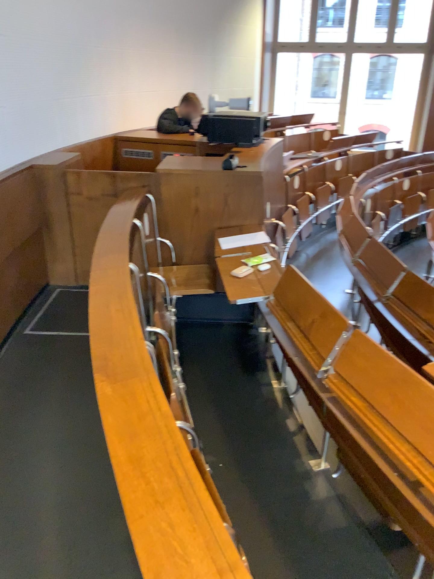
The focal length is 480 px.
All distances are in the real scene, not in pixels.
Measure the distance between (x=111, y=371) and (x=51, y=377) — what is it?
1.41m

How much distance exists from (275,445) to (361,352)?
1.04m

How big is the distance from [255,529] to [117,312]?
1.10m

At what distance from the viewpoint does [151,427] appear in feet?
3.35

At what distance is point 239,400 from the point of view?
2.73 meters

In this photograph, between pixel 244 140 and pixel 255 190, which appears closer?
pixel 255 190

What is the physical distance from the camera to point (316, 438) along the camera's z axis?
2561 mm

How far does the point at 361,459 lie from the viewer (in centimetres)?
177

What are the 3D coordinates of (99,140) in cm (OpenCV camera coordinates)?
(-107, -131, 440)

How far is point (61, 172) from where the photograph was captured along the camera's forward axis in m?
3.31

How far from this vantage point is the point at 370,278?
3.14m

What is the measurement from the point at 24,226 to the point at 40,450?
4.88 ft

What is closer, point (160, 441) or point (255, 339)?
point (160, 441)

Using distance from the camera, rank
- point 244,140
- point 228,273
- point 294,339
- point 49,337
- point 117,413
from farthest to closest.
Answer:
point 244,140
point 49,337
point 228,273
point 294,339
point 117,413

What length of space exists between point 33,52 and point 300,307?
2.58m

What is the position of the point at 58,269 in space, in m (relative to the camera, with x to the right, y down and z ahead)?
(-1.15, -0.10, 3.51)

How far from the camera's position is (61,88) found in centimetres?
363

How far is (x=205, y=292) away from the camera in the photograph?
3258 millimetres

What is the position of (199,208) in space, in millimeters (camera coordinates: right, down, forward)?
(-118, -514, 3277)

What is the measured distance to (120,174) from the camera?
10.8ft

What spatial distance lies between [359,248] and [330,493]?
5.92ft

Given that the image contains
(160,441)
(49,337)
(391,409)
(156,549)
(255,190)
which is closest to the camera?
(156,549)

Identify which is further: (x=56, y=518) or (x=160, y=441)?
(x=56, y=518)
